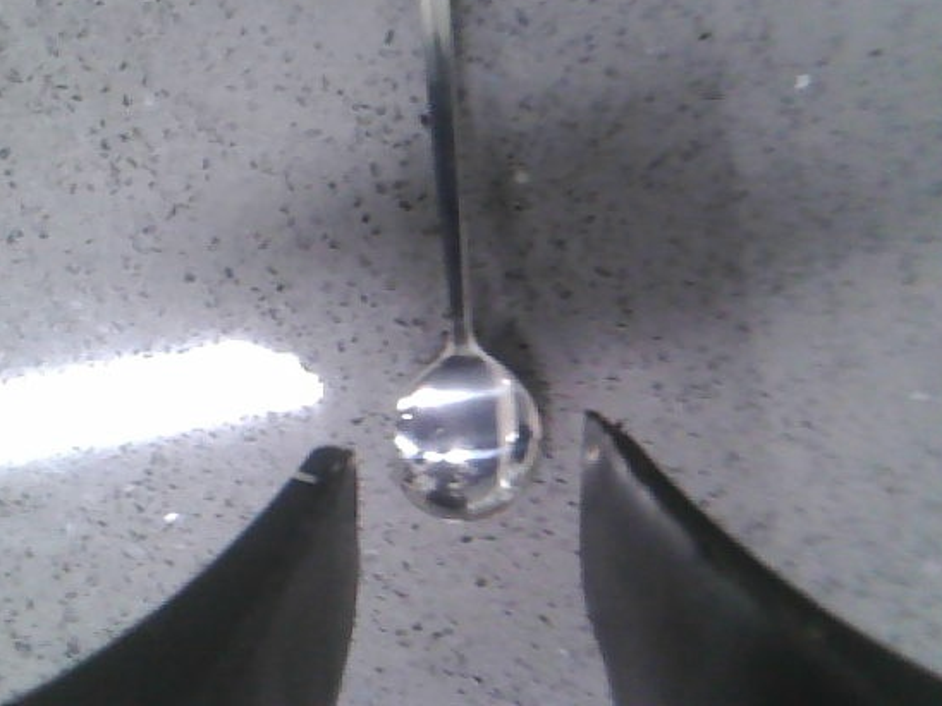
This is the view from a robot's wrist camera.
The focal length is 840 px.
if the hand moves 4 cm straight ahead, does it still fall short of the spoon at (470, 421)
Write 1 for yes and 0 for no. 1
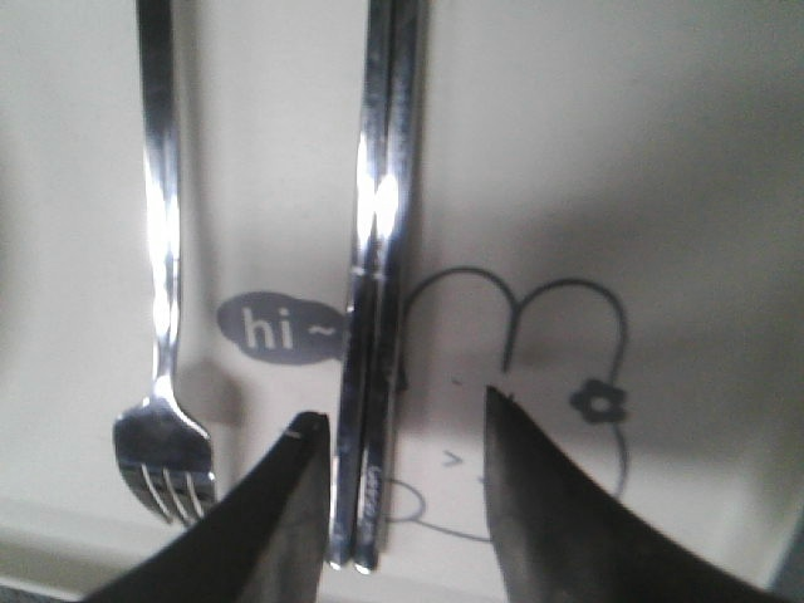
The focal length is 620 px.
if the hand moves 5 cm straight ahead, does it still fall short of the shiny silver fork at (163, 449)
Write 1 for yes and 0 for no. 0
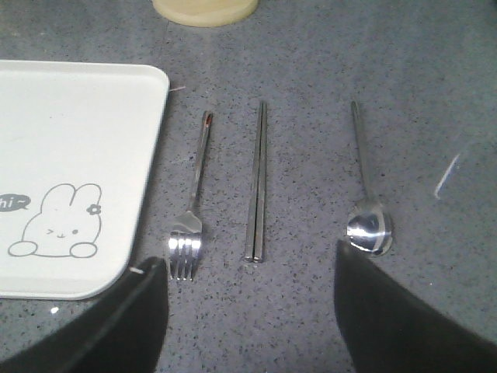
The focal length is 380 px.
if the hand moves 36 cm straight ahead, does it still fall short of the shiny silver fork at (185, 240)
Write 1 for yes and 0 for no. 0
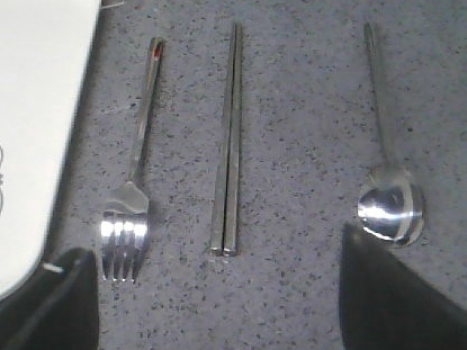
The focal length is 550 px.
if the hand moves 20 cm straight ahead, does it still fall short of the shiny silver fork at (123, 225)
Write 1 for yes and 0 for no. 0
